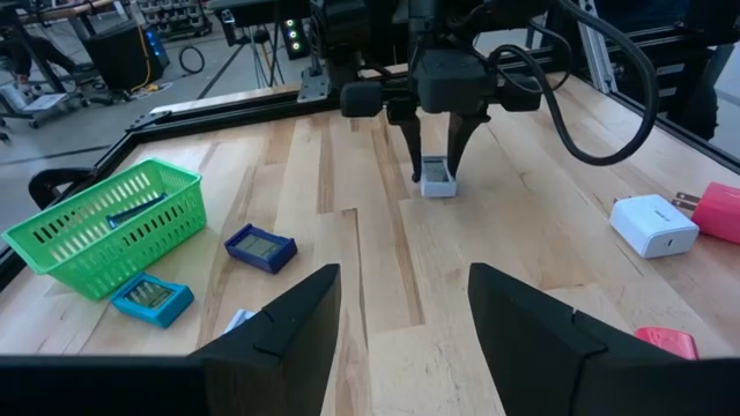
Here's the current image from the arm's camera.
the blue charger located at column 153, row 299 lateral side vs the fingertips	left
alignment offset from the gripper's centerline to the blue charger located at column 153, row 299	left: 19.6 cm, then down: 12.2 cm
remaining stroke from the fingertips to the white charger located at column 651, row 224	16.2 cm
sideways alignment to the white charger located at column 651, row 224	right: 19.8 cm
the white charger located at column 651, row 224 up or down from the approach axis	down
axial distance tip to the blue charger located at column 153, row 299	17.2 cm
